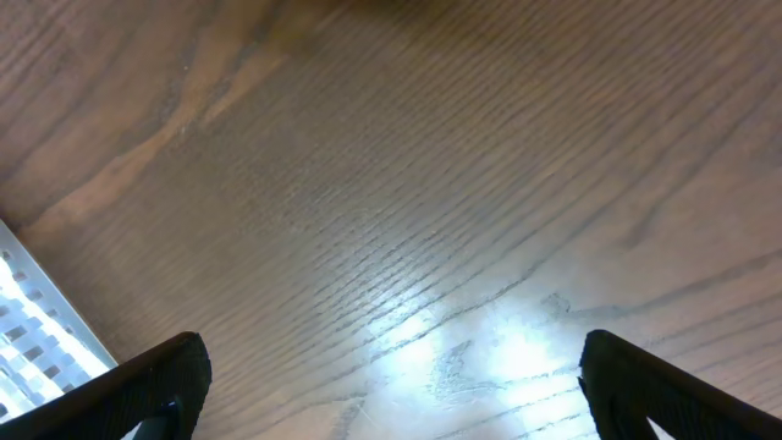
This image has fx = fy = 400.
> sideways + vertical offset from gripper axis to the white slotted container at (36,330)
Left: 20.0 cm / down: 8.0 cm
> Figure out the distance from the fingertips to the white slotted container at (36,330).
Around 23.9 cm
